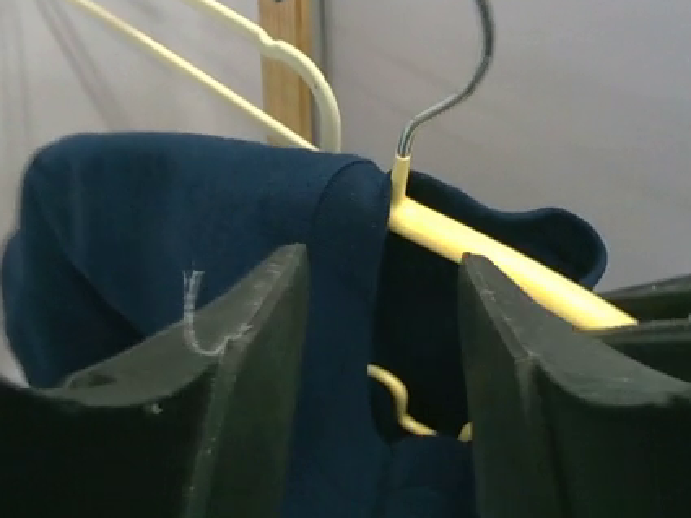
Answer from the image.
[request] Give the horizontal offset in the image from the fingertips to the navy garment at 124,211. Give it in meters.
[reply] Something like 0.081 meters left.
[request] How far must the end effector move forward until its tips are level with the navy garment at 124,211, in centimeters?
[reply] Roughly 3.8 centimeters.
